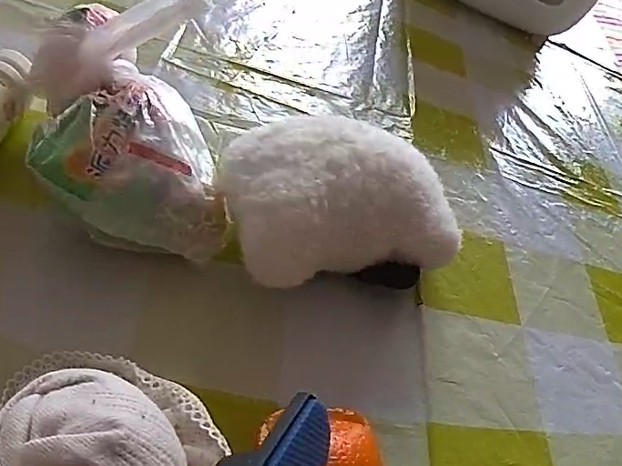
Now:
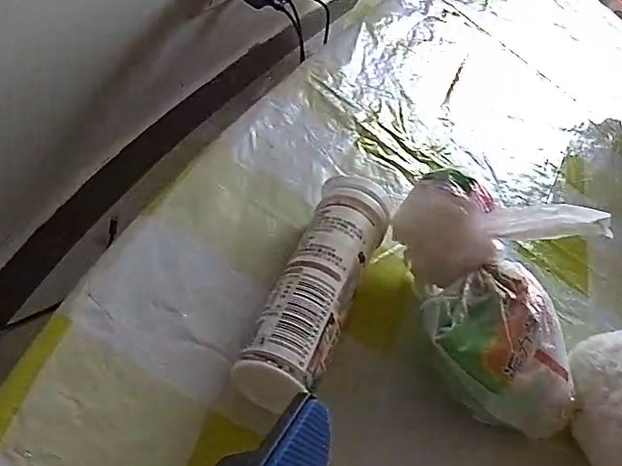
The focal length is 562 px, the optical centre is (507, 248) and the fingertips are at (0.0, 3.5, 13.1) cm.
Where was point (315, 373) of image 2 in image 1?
out of view
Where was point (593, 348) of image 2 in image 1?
[244, 140]
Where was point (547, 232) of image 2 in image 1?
[148, 26]
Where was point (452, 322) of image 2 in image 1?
[41, 140]
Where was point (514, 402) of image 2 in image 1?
[117, 209]
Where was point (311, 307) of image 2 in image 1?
out of view
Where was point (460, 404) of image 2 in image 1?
[83, 231]
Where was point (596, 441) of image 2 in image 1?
[244, 243]
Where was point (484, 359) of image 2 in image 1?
[66, 165]
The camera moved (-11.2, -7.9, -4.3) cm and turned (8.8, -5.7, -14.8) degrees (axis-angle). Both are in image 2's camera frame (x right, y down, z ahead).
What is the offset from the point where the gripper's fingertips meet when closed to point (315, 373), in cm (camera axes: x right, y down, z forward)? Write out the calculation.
Same point in image 1: out of view, so can't triangulate
Depth by eye ≈ 17.0 cm
Right of the camera ≈ -6.2 cm
Down from the camera ≈ 4.0 cm
From the fingertips = (right, down, depth) - fingertips = (-6.2, 4.0, 17.0) - (0.0, 3.5, 13.1) = (-6.2, 0.5, 3.9) cm
If I closed now, would that point be between the fingertips? no
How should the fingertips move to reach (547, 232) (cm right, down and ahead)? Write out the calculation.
Same point in image 1: (148, 26)
Lens distortion: too large to triangulate
Depth by eye ≈ 23.5 cm
Right of the camera = (x - centre x) * depth / focal length = (547 - 507) * 23.5 / 562 = 1.7 cm
Down from the camera = (y - centre y) * depth / focal length = (232 - 248) * 23.5 / 562 = -0.7 cm
From the fingertips = (right, down, depth) - fingertips = (1.7, -0.7, 23.5) - (0.0, 3.5, 13.1) = (1.7, -4.2, 10.4) cm
If I closed now, would that point be between the fingertips? no
